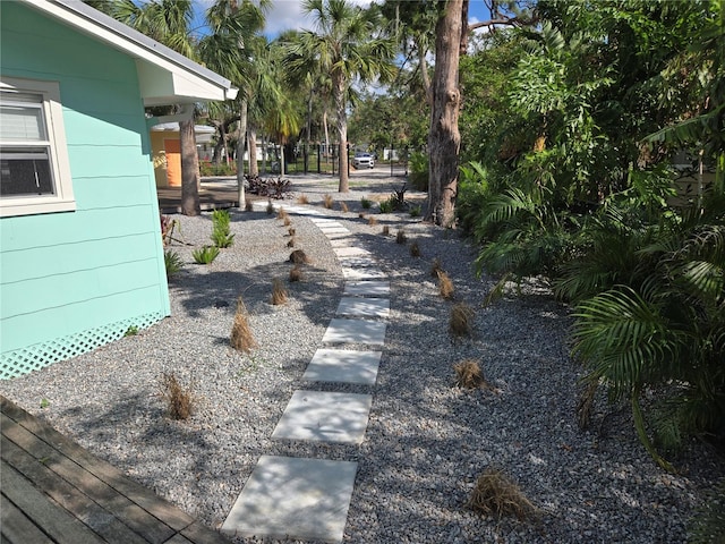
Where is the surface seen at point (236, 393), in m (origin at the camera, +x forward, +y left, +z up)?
(3.81, 0.98, -0.95)

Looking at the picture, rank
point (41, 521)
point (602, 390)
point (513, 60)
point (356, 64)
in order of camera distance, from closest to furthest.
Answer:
point (41, 521), point (602, 390), point (513, 60), point (356, 64)

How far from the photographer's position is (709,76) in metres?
3.63

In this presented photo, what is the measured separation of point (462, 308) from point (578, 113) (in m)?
2.48

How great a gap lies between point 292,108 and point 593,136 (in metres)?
22.4

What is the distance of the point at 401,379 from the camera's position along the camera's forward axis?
4043mm

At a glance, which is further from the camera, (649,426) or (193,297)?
(193,297)

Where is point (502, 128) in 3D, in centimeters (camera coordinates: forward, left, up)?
(728, -208, 213)

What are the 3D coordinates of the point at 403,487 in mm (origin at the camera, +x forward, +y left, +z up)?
(2684, -227, -1185)

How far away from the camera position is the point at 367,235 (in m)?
10.5

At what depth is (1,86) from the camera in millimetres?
3910

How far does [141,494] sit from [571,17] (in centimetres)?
644

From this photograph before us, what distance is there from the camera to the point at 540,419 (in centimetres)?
333

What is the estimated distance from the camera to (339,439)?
317cm

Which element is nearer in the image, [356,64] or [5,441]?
[5,441]

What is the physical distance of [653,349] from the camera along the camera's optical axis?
2488 millimetres

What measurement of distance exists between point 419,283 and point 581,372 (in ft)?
10.3

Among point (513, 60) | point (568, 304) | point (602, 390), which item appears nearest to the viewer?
point (602, 390)

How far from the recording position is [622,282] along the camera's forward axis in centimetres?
375

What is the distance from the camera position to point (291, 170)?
119 ft

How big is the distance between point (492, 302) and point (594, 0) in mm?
3452

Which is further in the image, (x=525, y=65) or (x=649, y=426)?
(x=525, y=65)

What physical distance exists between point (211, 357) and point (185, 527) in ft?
7.13
